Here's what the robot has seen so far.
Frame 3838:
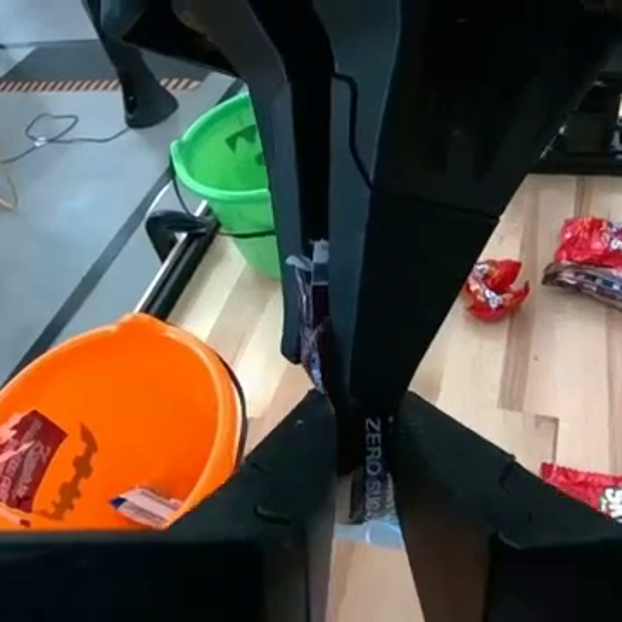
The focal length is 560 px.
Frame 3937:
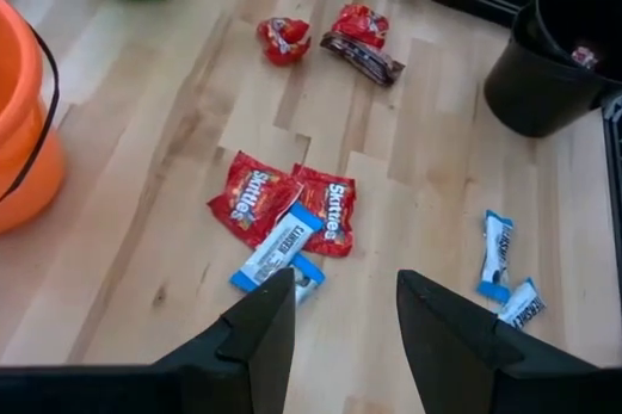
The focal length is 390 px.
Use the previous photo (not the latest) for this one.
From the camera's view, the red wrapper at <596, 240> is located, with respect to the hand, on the right.
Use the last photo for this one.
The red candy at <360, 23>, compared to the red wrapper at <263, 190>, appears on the right side in the image.
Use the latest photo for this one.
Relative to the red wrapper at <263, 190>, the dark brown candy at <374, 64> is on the right in the image.
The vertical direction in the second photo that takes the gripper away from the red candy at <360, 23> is down.
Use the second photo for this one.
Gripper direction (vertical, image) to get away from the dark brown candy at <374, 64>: down.
